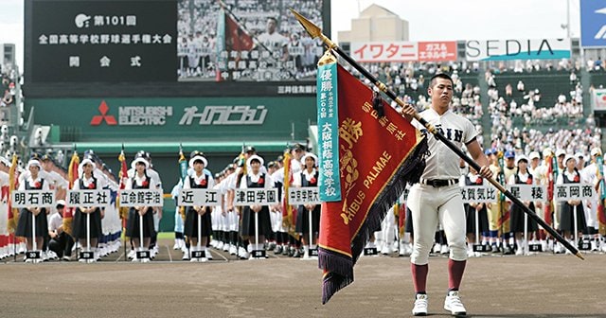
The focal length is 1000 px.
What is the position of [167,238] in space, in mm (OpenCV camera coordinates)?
(-4318, 2543, 31641)

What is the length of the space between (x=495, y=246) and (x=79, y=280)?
9597 mm

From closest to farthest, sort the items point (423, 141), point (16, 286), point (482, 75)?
point (423, 141)
point (16, 286)
point (482, 75)

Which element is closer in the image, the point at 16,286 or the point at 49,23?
the point at 16,286

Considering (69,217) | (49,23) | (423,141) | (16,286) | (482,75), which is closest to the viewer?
(423,141)

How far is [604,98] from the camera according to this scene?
4356 cm

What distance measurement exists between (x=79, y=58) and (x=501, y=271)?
26011 millimetres

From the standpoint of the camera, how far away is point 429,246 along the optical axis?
27.8ft

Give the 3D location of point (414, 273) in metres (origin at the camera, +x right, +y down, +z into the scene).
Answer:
(0.95, 0.98, 8.51)

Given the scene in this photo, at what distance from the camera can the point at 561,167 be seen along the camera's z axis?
19.9 metres

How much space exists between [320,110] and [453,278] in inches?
71.8

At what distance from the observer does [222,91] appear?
122 ft

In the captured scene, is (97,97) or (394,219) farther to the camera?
(97,97)

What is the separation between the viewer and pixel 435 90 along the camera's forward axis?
853 centimetres

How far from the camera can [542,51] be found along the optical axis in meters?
46.5

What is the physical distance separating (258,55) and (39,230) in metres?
19.3

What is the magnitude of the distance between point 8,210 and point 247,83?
18.5m

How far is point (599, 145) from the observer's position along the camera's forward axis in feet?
127

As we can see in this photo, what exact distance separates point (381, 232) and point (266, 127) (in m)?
19.0

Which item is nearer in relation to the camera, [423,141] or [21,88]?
[423,141]

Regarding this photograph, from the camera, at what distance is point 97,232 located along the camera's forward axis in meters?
18.6

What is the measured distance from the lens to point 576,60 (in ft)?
158

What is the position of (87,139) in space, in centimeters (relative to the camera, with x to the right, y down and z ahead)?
(-830, -75, 3834)
